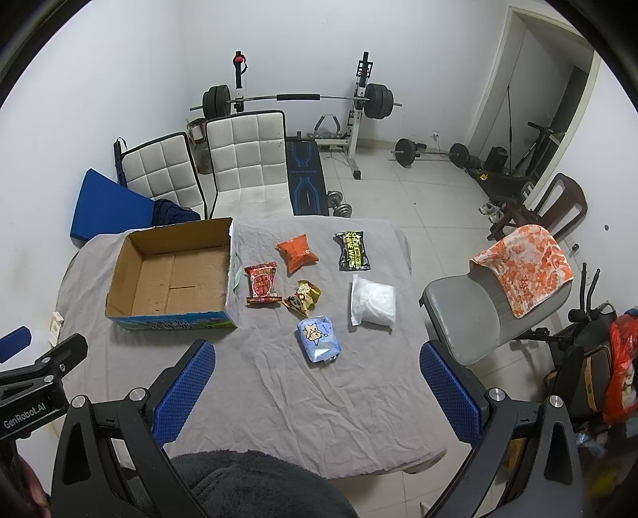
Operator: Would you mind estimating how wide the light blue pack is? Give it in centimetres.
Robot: About 7.2 centimetres.
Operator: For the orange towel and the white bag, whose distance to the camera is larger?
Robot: The orange towel.
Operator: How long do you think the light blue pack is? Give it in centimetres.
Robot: About 10.2 centimetres.
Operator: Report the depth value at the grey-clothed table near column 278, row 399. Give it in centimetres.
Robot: About 45.8 centimetres.
